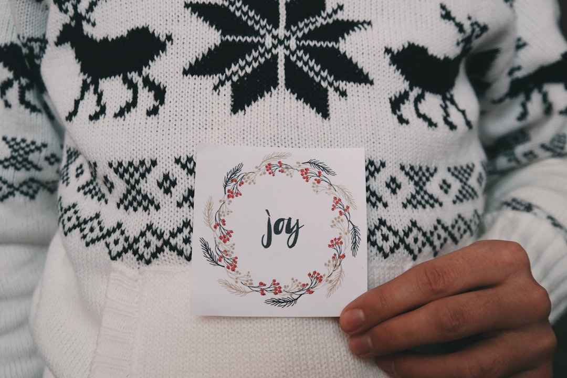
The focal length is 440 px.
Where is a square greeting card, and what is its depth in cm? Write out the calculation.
Position in the image: (277, 231)
Opposite edges: (192, 270), (364, 192)
Span in the image = sqrt((364 - 192)**2 + (270 - 192)**2) = 189 px
True span ~ 11.2 cm
Depth = focal length * true span / span in the image = 440 * 11.2 / 189 = 26.1 cm
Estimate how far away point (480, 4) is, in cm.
32.0
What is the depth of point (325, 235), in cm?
26.3
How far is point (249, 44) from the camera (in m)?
0.276
